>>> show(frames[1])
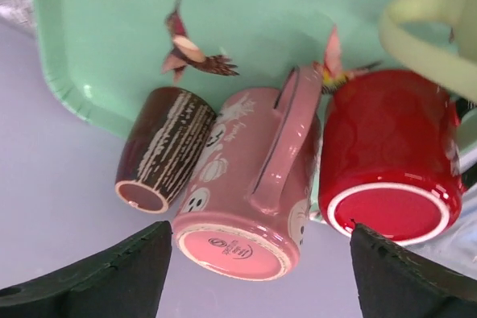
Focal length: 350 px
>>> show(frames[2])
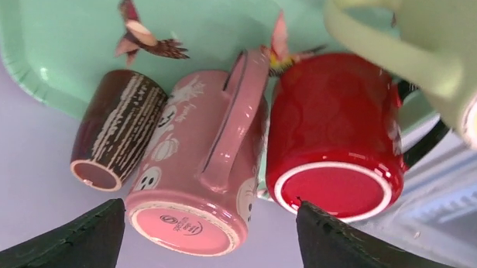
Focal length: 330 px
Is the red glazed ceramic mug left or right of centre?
Right
